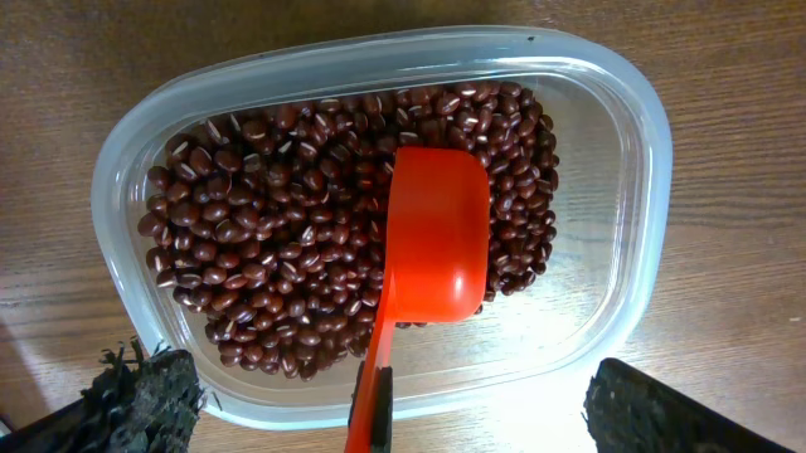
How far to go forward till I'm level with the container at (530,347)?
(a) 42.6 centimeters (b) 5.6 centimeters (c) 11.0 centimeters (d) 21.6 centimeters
c
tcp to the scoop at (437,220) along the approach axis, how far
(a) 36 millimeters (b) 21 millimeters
a
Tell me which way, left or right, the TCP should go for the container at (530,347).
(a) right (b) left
a
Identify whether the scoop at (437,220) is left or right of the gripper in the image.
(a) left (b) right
b
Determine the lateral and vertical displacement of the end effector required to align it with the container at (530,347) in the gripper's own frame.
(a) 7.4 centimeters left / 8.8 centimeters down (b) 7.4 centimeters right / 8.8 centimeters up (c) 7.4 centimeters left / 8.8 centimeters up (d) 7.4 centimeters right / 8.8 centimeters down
d
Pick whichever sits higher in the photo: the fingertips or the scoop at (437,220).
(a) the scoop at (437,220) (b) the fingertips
a
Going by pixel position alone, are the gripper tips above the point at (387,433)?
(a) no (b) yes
b
